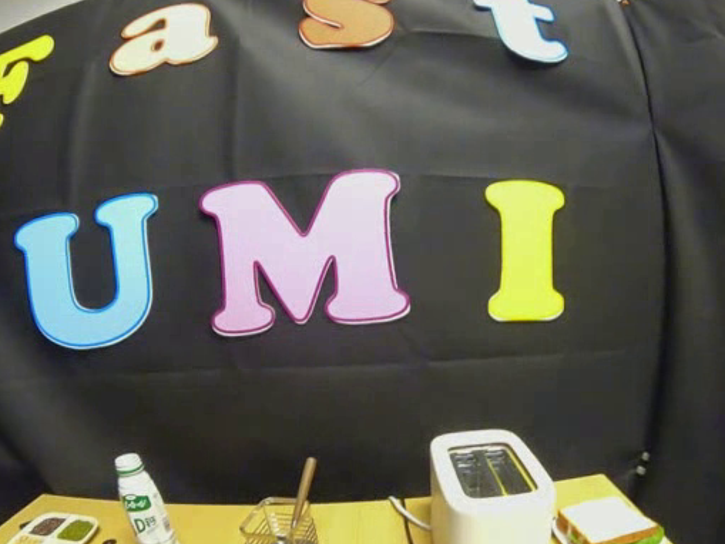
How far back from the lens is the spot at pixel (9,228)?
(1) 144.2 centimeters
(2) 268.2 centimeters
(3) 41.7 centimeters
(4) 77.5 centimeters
(4) 77.5 centimeters
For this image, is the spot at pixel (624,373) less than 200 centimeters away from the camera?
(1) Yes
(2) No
(1) Yes
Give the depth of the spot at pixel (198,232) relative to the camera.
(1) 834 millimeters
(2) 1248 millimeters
(1) 834 millimeters
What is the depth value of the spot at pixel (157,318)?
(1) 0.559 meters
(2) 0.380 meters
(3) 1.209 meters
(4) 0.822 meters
(4) 0.822 meters
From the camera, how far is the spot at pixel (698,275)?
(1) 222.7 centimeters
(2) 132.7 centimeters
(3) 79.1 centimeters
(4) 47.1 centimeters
(3) 79.1 centimeters
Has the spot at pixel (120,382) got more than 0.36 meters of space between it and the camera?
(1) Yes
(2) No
(1) Yes
